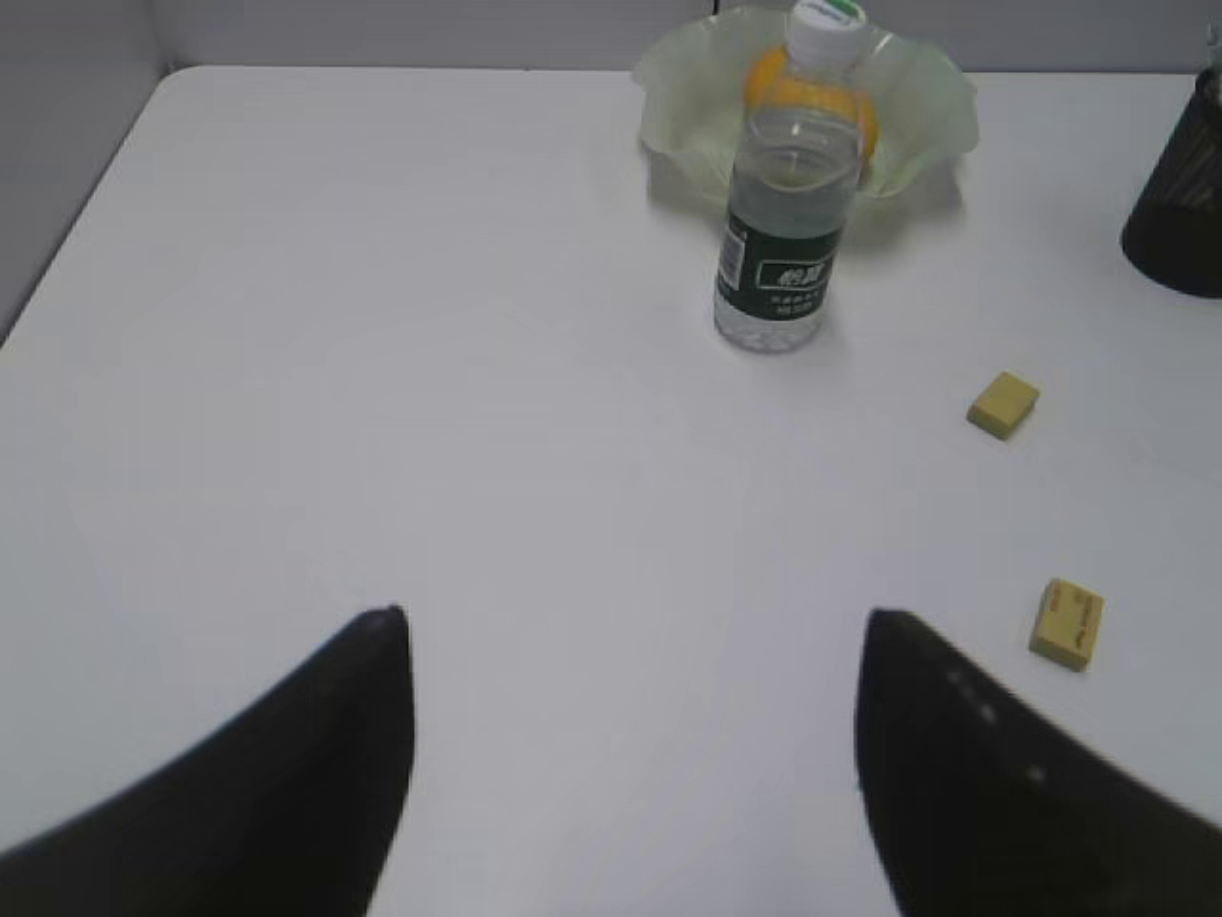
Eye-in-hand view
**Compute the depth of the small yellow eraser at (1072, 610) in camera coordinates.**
39 centimetres

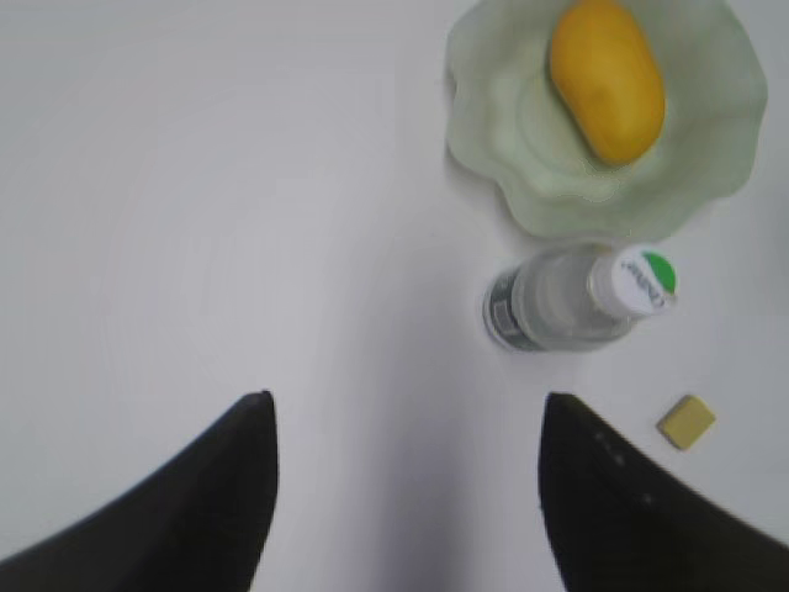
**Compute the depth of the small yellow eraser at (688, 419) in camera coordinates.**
41 centimetres

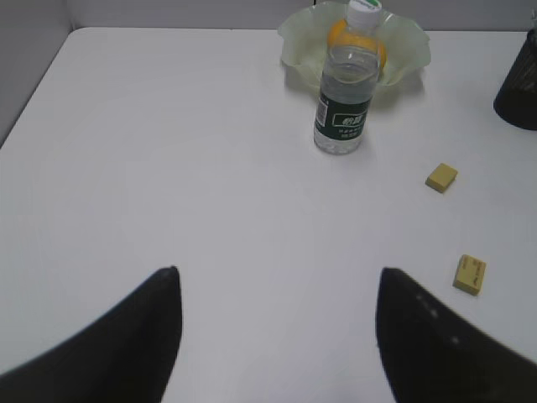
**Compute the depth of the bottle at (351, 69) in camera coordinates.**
42 centimetres

